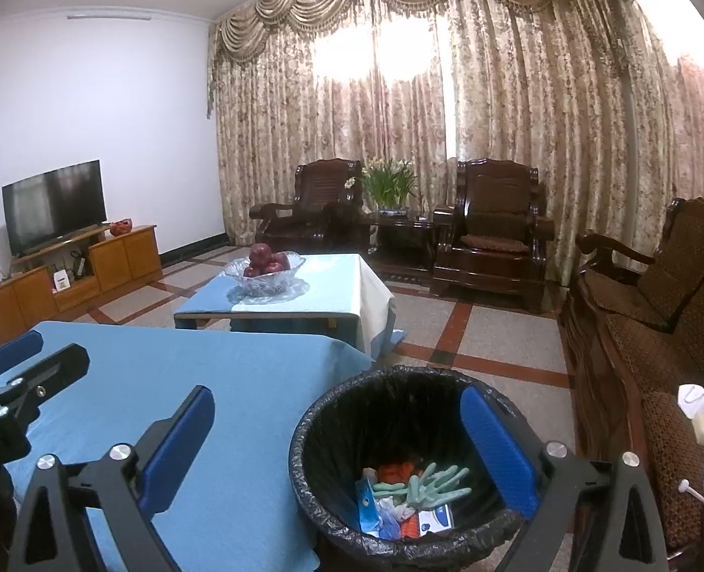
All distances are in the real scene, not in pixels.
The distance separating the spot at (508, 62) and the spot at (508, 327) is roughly 2.26 m.
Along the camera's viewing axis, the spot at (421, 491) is 0.45 m out.
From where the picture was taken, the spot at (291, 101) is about 2.98 m away.
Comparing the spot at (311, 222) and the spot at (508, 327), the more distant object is the spot at (311, 222).
